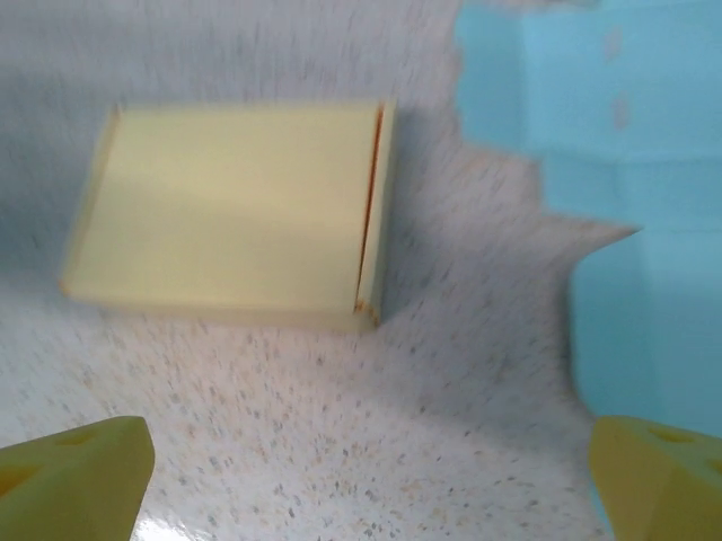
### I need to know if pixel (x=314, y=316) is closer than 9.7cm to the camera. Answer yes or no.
no

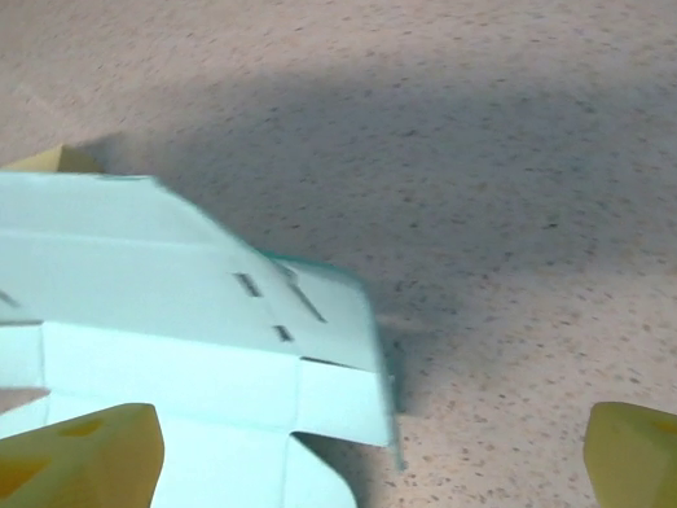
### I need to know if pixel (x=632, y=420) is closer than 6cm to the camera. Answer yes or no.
no

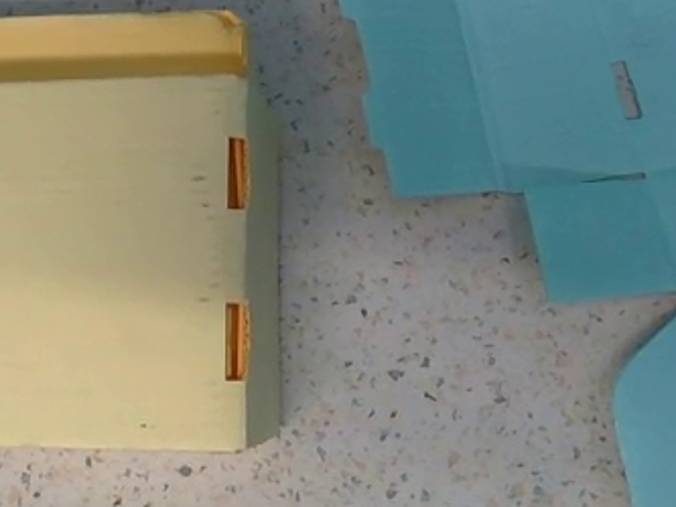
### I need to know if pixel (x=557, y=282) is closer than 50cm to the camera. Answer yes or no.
yes

